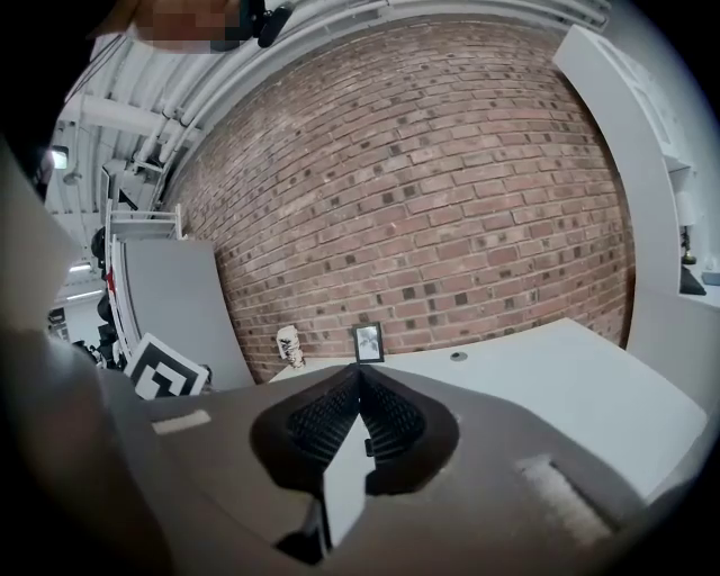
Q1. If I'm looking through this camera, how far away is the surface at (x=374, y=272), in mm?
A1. 617 millimetres.

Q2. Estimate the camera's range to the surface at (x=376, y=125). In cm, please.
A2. 51.6 centimetres.

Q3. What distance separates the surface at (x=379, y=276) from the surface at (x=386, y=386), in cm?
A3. 54.4 centimetres.

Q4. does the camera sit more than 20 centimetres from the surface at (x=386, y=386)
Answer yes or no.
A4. No.

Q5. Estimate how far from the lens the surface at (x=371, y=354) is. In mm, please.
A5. 617 millimetres.

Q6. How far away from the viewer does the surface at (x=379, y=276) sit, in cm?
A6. 61.3 centimetres.

